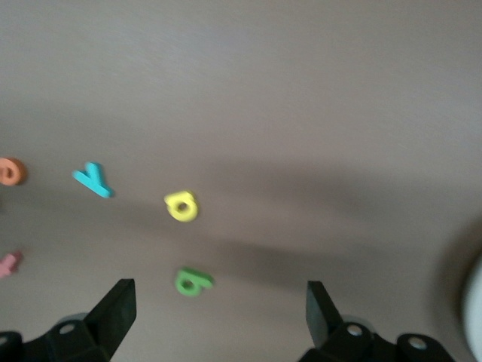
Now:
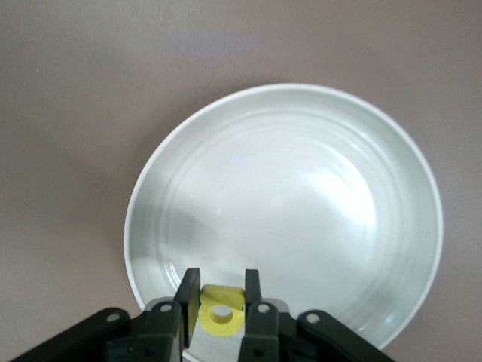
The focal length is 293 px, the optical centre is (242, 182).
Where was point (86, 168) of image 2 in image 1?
[408, 295]
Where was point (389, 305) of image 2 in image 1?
out of view
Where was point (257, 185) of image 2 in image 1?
out of view
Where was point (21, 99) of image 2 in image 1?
[358, 270]
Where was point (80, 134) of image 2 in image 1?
[400, 277]
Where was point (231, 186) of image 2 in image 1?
out of view
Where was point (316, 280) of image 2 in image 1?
out of view
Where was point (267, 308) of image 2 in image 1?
on the gripper
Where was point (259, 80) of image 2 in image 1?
out of view
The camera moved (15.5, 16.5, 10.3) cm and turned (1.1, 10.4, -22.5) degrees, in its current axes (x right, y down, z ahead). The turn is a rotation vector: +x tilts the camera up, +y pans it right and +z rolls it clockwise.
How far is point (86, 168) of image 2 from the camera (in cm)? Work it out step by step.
Match in image 1: (408, 295)
Lens distortion: small
With the camera's turn undone = (408, 295) rotated by (-1.1, -10.4, 22.5) degrees = (294, 336)
Shift in x = 294 - 86 = 208 px
Pixels from centre = 294 - 242 = 52 px
Depth = (focal length · move right - pixels from centre · move ahead) / shift = (293 · 15.5 - 52 · 10.3) / 208 = (4541.5 - 535.6) / 208 = 4005.9 / 208 = 19.3 cm
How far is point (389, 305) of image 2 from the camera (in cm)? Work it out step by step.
Match in image 1: out of view, so can't triangulate
Estimated depth ≈ 20.1 cm
